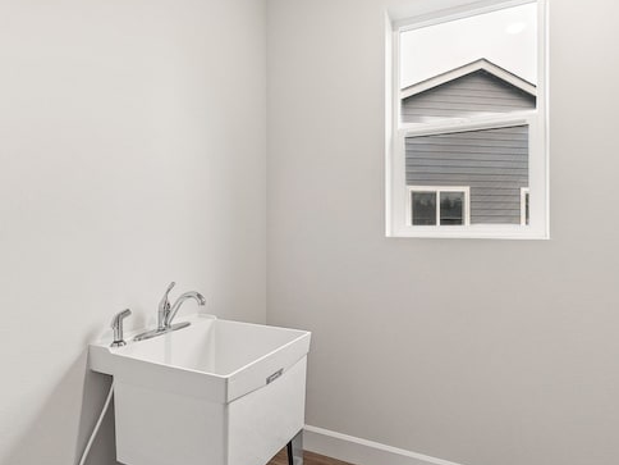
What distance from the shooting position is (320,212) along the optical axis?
196 centimetres

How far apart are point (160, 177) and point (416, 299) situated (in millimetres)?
1204

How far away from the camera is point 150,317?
149 centimetres

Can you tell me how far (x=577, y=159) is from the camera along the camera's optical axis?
4.64 ft

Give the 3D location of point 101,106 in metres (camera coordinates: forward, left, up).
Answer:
(1.29, 0.69, 0.42)

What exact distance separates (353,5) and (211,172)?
107 cm

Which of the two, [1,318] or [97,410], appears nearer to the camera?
[1,318]

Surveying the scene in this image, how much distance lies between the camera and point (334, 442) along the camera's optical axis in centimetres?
193

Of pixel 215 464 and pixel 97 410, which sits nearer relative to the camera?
pixel 215 464

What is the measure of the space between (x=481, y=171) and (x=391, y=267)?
0.60 meters

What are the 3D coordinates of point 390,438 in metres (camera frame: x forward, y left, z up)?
(1.81, -0.38, -0.95)

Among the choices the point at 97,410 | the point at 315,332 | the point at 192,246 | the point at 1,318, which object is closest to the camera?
the point at 1,318

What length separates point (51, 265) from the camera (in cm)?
116

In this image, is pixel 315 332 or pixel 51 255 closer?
pixel 51 255

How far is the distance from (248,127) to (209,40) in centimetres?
44

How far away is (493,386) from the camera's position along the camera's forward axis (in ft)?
5.23

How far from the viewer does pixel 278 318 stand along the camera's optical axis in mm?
2108

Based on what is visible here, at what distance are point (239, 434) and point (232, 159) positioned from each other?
1.22m

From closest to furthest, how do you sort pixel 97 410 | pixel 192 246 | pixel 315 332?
pixel 97 410 → pixel 192 246 → pixel 315 332

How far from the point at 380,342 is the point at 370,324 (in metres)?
0.09

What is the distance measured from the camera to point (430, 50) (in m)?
1.83

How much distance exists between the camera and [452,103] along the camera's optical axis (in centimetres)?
178

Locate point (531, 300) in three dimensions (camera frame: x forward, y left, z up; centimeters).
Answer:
(151, -89, -27)
